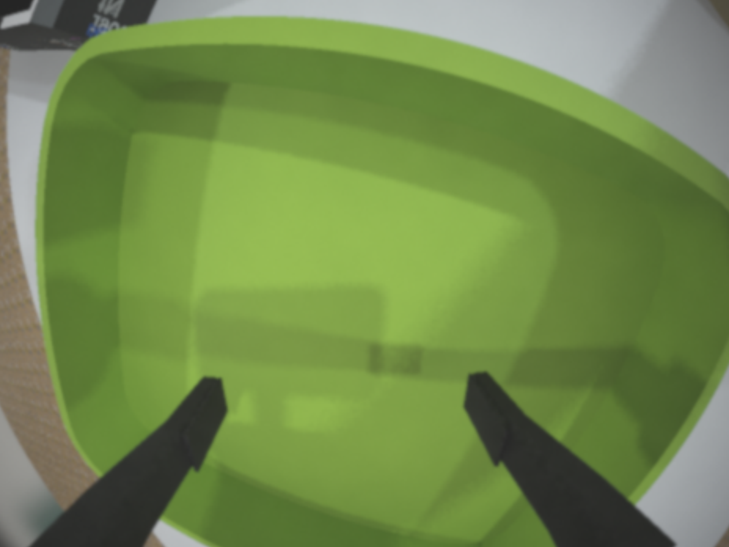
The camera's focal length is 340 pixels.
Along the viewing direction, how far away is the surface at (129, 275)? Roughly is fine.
14 cm.
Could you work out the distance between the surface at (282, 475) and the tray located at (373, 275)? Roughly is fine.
12 cm.
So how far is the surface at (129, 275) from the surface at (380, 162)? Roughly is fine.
13 cm.
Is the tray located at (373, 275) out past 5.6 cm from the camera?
Yes.
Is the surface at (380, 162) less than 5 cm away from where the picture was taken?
No.
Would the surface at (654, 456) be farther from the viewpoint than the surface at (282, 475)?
No.
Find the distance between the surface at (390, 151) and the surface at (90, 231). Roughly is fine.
13 cm.
